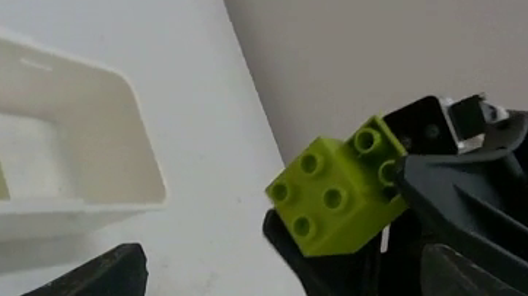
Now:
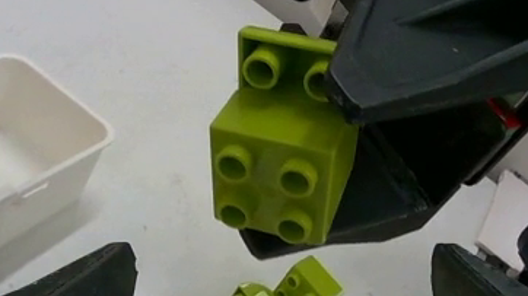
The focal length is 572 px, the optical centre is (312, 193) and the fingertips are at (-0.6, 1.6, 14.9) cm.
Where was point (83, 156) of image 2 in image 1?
[134, 209]
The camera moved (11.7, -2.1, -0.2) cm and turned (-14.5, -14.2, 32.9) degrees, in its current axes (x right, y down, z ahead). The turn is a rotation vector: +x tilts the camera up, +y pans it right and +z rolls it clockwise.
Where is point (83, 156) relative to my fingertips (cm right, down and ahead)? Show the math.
In image 1: (134, 209)
Lens distortion: small
Corrected for the turn = (134, 209) rotated by (14.5, 14.2, -32.9) degrees = (269, 125)
Disparity in x = 269 − 83 = 186 px
Pixels from centre = 269 − 312 = -43 px
Depth = (focal length × move right − pixels from centre × move ahead) ÷ disparity = (572 × 11.7 − (-43) × (-0.2)) ÷ 186 = (6692.4 − 8.6) ÷ 186 = 6683.8 ÷ 186 = 35.9 cm
Right of the camera = (x − centre x) × depth ÷ focal length = (83 − 312) × 35.9 ÷ 572 = -14.4 cm
Down from the camera = (y − centre y) × depth ÷ focal length = (156 − 193) × 35.9 ÷ 572 = -2.3 cm
Offset = (right, down, depth) − fingertips = (-14.4, -2.3, 35.9) − (-0.6, 1.6, 14.9) = (-13.8, -3.9, 21.0) cm
Between the fingers? no
